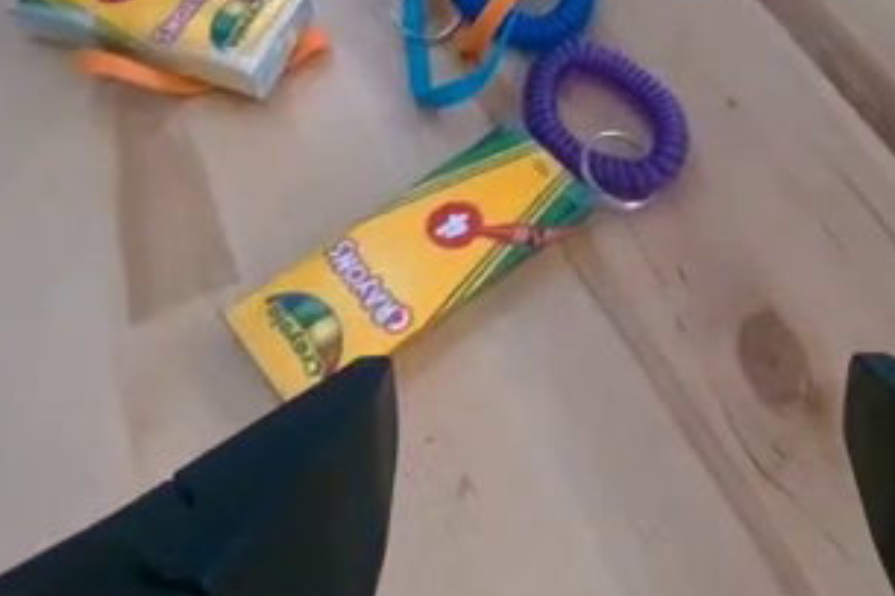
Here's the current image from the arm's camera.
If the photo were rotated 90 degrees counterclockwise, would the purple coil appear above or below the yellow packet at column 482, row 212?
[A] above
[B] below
A

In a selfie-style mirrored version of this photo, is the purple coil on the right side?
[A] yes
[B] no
B

